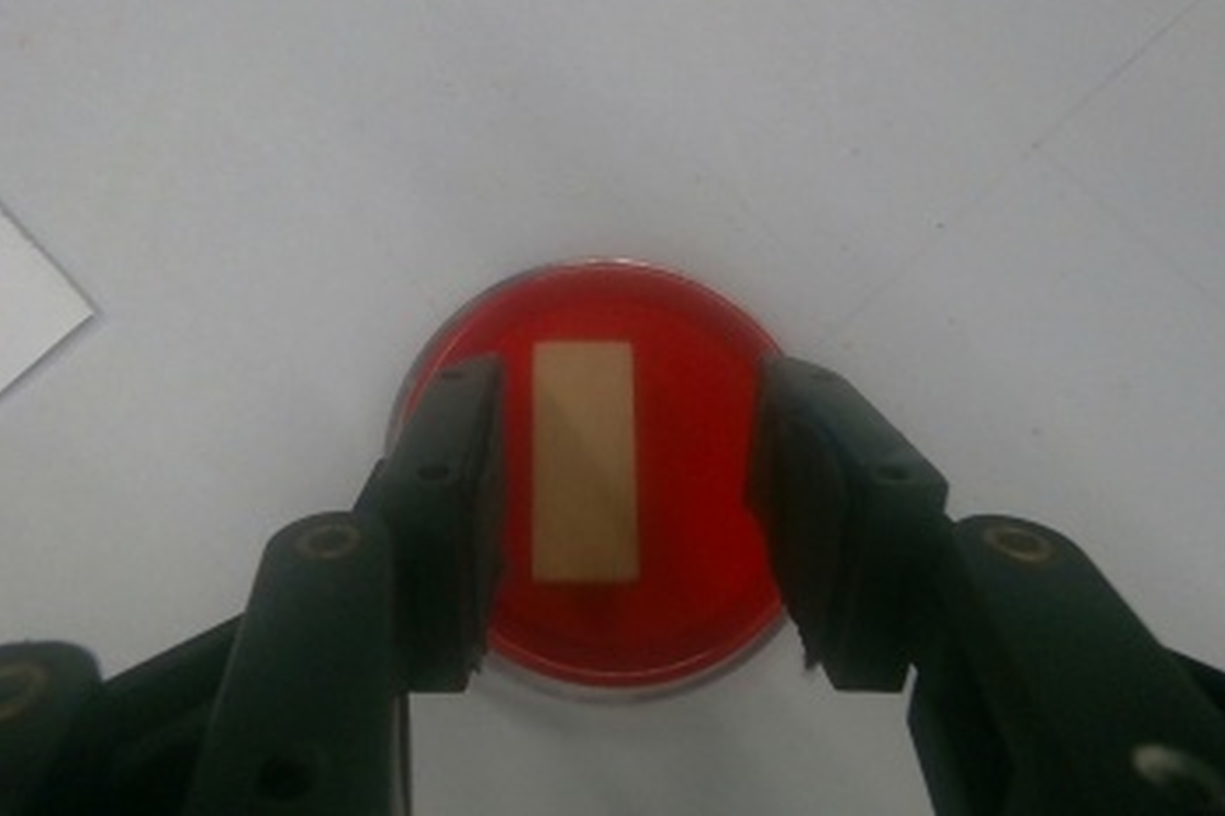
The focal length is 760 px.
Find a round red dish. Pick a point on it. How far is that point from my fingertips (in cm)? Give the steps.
Where the fingertips would meet: pixel (629, 439), depth ≈ 11.2 cm
Round red dish: pixel (701, 478), depth ≈ 13.5 cm
Forward = object depth - fingertip depth = 13.5 - 11.2 = 2.3 cm
Right of the fingertips ≈ 1.5 cm
Down from the fingertips ≈ 0.8 cm
Total distance = √(forward² + right² + down²) = √(2.3² + 1.5² + 0.8²) = 2.9 cm
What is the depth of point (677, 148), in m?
0.170
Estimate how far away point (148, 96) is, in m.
0.165
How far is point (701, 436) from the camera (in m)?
0.138
